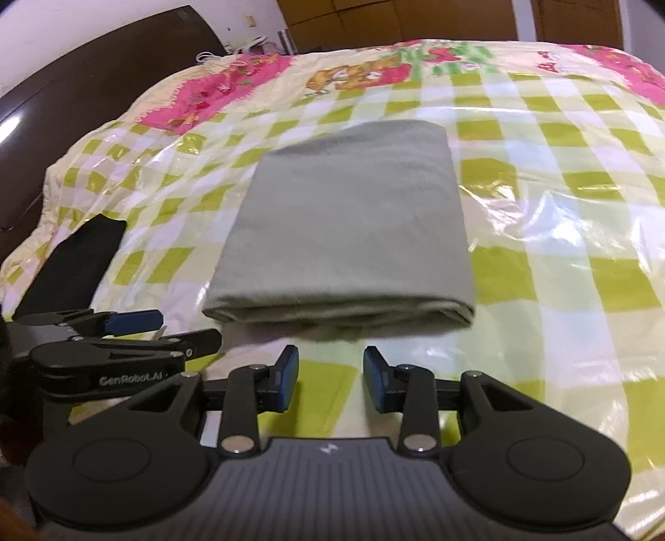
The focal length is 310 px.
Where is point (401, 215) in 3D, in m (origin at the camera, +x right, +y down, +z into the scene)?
(0.055, -0.048, 0.222)

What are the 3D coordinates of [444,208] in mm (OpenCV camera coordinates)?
(88, -54, 217)

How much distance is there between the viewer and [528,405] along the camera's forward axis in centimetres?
6.3

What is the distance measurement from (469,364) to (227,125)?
680 mm

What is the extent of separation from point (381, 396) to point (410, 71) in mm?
679

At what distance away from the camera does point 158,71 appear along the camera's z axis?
96.9cm

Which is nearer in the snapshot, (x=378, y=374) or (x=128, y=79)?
(x=378, y=374)

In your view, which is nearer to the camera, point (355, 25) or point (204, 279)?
point (204, 279)

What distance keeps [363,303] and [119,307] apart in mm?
310

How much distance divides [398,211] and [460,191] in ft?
0.258

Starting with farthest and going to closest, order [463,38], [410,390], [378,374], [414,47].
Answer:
[463,38] > [414,47] > [378,374] > [410,390]

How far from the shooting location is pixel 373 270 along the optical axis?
0.631 feet

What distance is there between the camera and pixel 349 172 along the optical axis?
272 millimetres

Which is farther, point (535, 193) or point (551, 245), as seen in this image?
point (535, 193)

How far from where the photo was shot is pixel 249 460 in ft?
0.168

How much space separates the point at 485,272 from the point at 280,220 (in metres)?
0.166

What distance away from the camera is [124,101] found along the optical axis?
857mm

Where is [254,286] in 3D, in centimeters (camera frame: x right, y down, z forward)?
(-4.9, 0.4, 20.5)

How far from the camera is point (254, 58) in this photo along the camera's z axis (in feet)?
3.672

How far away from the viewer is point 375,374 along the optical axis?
0.363 ft

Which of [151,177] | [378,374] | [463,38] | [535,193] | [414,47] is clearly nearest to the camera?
[378,374]

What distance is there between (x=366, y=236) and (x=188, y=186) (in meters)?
0.388

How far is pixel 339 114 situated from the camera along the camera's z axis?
0.477 metres
